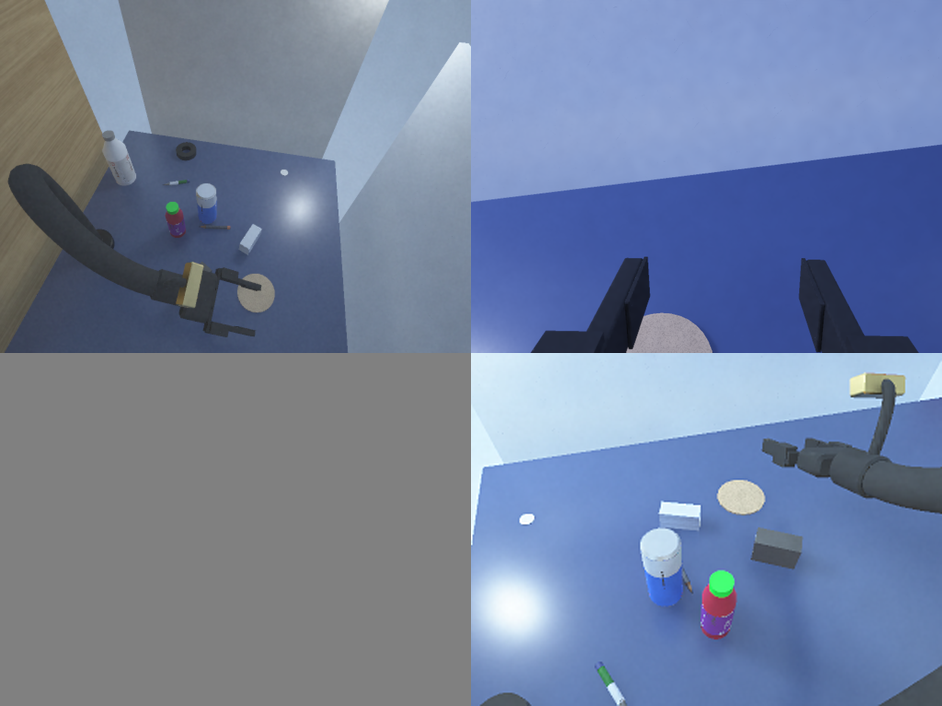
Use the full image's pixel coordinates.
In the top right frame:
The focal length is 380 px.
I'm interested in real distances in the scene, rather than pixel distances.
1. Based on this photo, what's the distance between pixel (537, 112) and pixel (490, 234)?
21.4 centimeters
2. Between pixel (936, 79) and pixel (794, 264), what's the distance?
37.3 centimeters
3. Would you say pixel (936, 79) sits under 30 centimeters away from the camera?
nope
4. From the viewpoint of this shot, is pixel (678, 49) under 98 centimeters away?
yep
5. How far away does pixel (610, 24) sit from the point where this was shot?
47.5 centimeters
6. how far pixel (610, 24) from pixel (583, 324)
35.4 centimeters
